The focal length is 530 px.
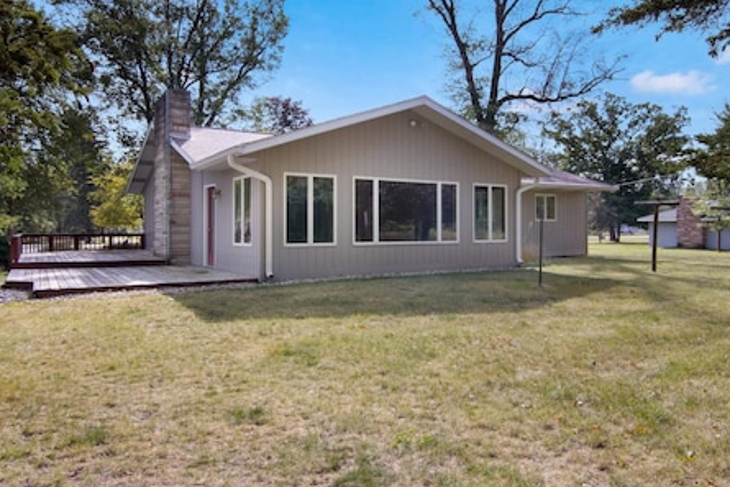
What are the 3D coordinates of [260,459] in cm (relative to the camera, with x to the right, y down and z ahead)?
(-56, 115, 285)

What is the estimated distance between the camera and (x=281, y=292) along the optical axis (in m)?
8.17

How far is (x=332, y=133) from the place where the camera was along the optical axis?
9.94m

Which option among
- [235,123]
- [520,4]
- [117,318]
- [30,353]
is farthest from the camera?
[235,123]

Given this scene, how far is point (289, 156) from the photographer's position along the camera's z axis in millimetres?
9554

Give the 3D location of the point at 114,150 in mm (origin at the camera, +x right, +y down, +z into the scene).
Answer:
(-12241, -4581, 25633)

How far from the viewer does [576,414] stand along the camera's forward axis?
137 inches

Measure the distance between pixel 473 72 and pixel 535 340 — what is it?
1891 centimetres

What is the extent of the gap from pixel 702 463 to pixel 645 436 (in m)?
0.34

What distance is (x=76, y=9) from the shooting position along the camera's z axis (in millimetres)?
20171

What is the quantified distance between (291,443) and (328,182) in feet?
24.1

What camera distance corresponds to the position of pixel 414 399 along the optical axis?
12.2 feet

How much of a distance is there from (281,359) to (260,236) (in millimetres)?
5074

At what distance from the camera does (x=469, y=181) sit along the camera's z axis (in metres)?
11.8

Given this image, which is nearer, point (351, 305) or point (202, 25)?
point (351, 305)

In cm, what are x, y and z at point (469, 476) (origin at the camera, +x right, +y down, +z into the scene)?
(53, 117, 268)

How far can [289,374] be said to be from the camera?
4220mm

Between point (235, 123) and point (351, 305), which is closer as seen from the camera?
point (351, 305)

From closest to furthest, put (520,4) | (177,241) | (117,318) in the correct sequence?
(117,318) → (177,241) → (520,4)

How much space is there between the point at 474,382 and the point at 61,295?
22.2 feet

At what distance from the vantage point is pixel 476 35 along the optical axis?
2172 centimetres

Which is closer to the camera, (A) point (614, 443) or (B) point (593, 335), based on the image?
(A) point (614, 443)

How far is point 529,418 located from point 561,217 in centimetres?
1465
